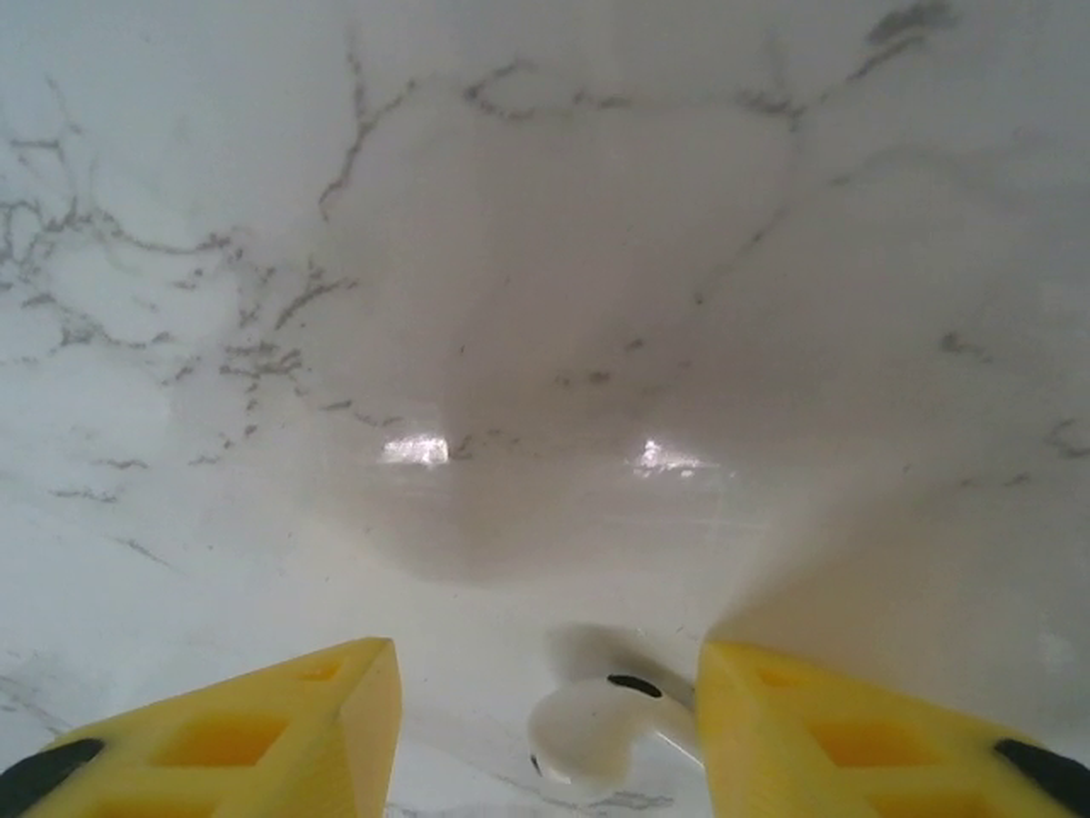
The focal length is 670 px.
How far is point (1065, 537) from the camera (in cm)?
6.7
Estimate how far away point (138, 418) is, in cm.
10.3
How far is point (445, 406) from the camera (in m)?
0.083
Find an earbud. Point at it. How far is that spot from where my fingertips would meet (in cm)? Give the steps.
Where the fingertips would meet: pixel (547, 669), depth ~ 9.3 cm
Earbud: pixel (588, 725), depth ~ 9.3 cm
Ahead = object depth - fingertip depth = 9.3 - 9.3 = 0.0 cm
Right of the fingertips ~ 0.6 cm
Down from the fingertips ~ 0.7 cm
Total distance = sqrt(ahead**2 + right**2 + down**2) = sqrt(0.0**2 + 0.6**2 + 0.7**2) = 0.9 cm
